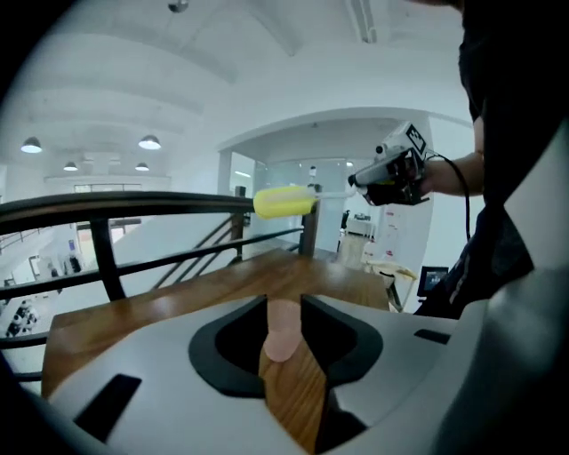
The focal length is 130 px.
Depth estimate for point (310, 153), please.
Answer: 3286 millimetres
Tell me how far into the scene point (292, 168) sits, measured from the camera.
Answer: 3824 millimetres
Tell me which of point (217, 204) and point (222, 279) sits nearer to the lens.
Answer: point (222, 279)
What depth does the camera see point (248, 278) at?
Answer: 472 millimetres
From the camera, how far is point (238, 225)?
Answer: 2438 millimetres
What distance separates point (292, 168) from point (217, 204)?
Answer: 3761 millimetres
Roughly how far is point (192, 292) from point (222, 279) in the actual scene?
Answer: 117 millimetres
